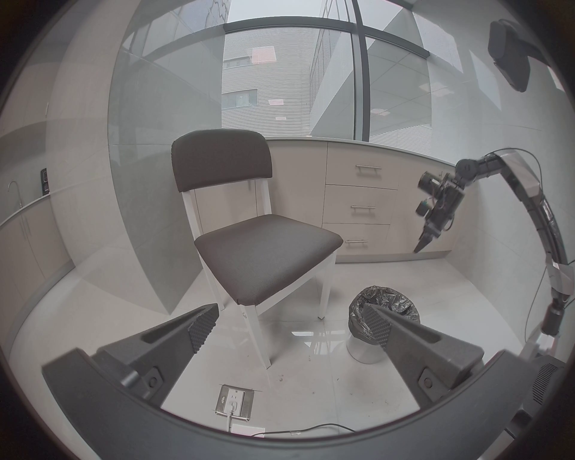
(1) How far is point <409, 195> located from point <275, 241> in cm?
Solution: 88.5
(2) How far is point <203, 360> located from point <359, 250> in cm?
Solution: 102.9
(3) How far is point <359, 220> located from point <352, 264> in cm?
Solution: 36.1
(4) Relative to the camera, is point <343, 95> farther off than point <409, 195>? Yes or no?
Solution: yes
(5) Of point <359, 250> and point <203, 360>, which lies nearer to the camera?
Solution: point <203, 360>
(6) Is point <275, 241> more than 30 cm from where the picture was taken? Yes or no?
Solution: yes
